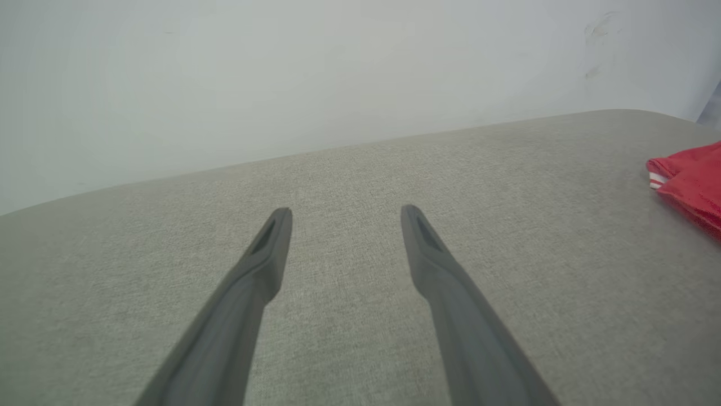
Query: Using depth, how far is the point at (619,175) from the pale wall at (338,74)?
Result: Somewhere around 43.2 centimeters.
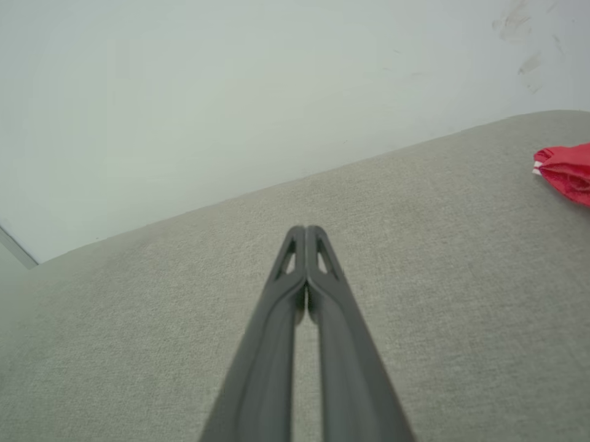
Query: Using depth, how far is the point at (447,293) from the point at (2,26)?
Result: Somewhere around 92.0 centimeters.
